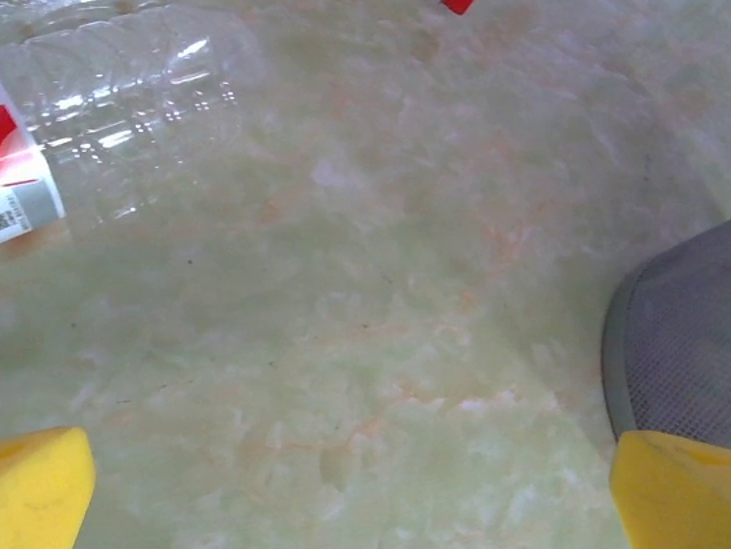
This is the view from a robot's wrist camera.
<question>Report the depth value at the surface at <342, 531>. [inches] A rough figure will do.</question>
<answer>Approx. 9 inches</answer>
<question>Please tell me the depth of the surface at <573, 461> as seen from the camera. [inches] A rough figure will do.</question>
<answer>Approx. 12 inches</answer>
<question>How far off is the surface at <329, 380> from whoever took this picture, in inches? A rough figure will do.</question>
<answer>Approx. 10 inches</answer>
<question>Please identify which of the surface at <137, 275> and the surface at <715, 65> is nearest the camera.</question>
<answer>The surface at <137, 275></answer>
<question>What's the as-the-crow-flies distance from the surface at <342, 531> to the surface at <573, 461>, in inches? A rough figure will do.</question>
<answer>Approx. 5 inches</answer>
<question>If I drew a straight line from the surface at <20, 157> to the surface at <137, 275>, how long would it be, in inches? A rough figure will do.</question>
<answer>Approx. 3 inches</answer>
